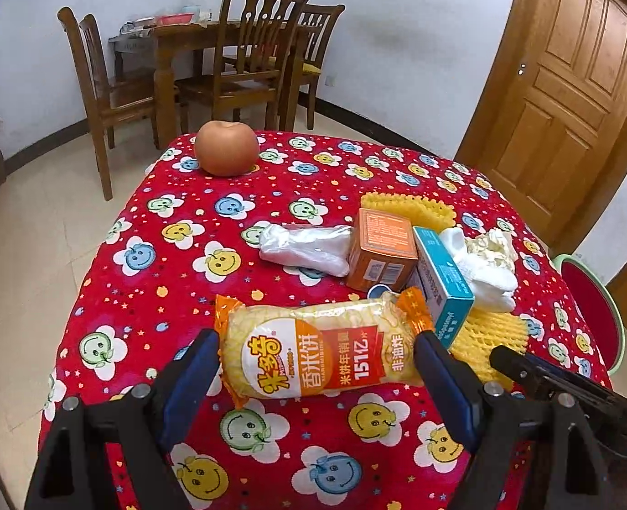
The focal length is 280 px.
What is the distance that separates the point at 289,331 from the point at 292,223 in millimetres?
166

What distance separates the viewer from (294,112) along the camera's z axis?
142.3 centimetres

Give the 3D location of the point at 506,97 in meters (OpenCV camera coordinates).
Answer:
(1.205, -0.997, 1.247)

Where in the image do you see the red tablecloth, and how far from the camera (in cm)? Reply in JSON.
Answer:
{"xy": [186, 274], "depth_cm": 20.2}

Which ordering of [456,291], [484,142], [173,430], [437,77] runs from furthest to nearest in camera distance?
1. [484,142]
2. [437,77]
3. [456,291]
4. [173,430]

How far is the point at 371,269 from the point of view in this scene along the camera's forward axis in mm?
199

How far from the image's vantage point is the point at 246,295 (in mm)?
199

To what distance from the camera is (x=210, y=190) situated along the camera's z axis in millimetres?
278

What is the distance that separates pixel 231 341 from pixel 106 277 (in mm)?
153

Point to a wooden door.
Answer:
(569, 74)

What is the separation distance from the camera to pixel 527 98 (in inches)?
45.16

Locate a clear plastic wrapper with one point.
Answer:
[305, 246]

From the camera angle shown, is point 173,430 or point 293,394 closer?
point 173,430

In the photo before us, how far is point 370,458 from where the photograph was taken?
12.9 centimetres

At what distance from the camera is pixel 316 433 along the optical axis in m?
0.137

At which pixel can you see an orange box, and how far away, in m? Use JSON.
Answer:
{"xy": [383, 251], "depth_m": 0.191}

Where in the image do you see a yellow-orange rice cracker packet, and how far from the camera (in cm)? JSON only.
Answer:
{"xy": [323, 349], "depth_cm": 10.5}

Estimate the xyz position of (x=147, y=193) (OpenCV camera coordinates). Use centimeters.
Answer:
(-18.1, -6.7, 26.2)

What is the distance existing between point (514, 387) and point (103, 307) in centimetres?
32.4

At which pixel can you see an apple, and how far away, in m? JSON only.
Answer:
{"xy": [226, 147], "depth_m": 0.275}

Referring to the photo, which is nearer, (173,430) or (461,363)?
(173,430)

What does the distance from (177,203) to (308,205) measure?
0.442 ft

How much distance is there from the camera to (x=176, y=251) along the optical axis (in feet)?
0.700
